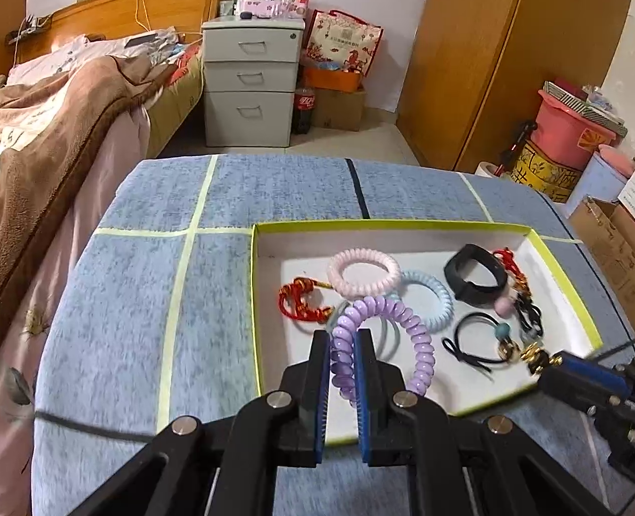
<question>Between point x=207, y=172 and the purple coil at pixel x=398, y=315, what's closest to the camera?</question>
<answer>That's the purple coil at pixel x=398, y=315.</answer>
